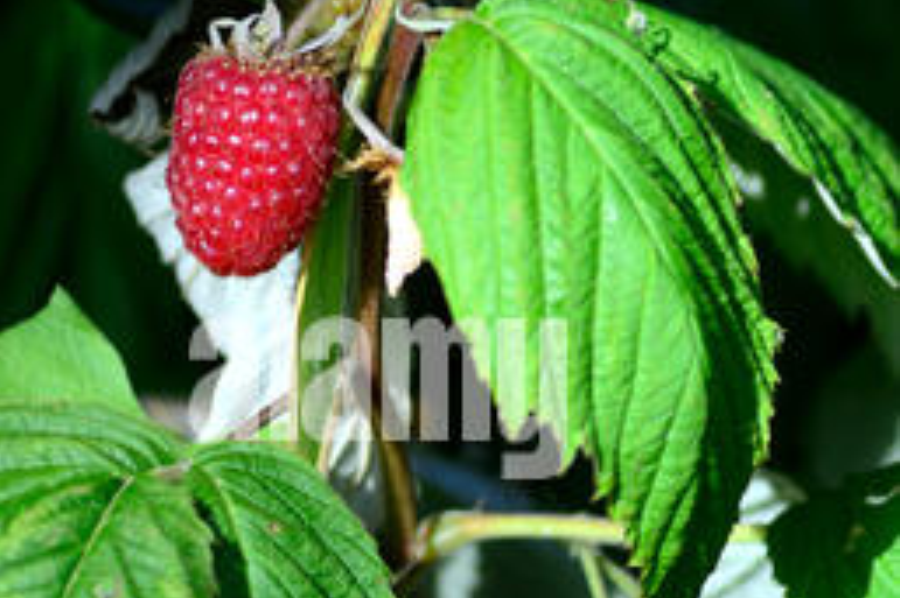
To fit around the raspberry near (x=250, y=159), the fingers should spread 0.016 m.
In the real scene, the thorny stem near (x=530, y=526) and the raspberry near (x=250, y=159) are separated by 0.070 m, point to point.
Relative to the camera, the thorny stem near (x=530, y=526) sits at a depth of 0.356 m.
The raspberry near (x=250, y=159) lies at roughly 0.305 m from the camera.
The true width of the thorny stem near (x=530, y=526) is 0.003 m.
